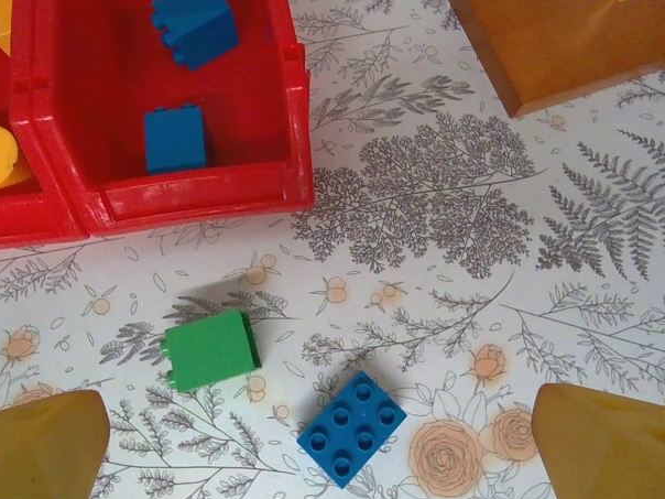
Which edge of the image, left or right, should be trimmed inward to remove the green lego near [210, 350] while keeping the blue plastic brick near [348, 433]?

left

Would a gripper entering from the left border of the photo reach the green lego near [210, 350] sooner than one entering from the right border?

yes

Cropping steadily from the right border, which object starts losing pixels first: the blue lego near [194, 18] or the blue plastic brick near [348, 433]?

the blue plastic brick

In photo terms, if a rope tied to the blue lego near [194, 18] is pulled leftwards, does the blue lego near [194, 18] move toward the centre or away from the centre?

away from the centre

